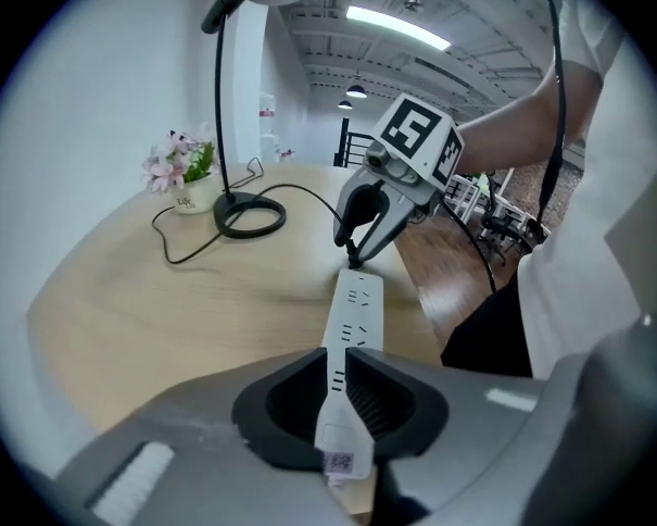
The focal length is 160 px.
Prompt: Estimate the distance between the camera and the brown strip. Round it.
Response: Can't see any brown strip.

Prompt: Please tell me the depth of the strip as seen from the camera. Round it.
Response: ~6 inches.

